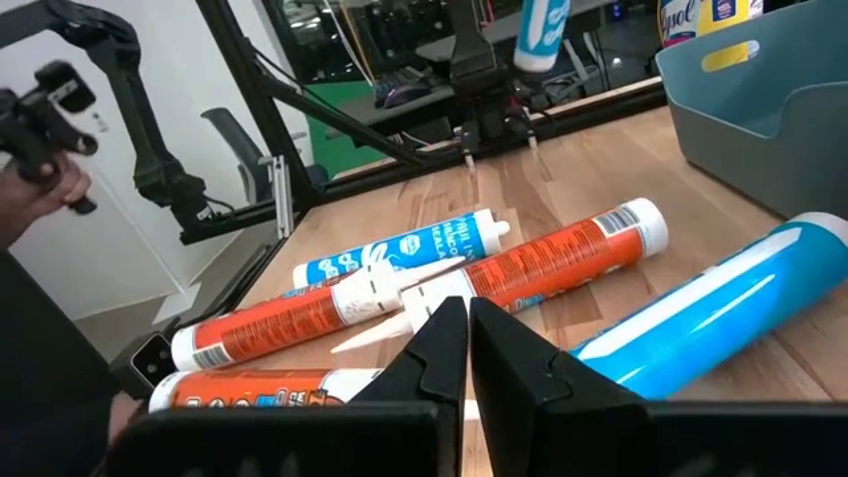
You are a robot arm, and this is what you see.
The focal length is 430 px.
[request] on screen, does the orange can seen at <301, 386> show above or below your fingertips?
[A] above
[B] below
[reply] [B]
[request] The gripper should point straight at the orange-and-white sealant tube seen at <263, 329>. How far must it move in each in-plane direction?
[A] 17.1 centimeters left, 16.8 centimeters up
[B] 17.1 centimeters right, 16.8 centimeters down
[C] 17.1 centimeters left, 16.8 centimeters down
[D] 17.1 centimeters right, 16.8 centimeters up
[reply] [C]
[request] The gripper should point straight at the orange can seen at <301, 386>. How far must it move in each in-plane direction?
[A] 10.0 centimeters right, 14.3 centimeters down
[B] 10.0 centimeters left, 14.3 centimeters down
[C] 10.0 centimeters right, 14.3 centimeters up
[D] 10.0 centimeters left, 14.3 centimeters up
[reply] [B]
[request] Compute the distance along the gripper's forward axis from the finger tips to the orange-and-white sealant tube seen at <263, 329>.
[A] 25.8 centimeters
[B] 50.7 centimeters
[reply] [A]
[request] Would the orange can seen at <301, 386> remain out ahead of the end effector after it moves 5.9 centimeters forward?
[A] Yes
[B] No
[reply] [A]
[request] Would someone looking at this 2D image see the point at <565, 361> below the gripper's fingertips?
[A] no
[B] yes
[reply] [B]
